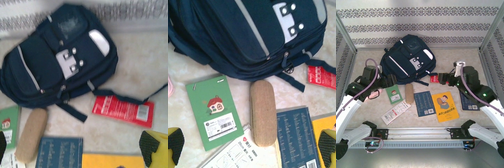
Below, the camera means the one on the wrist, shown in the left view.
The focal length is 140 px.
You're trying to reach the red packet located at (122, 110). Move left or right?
right
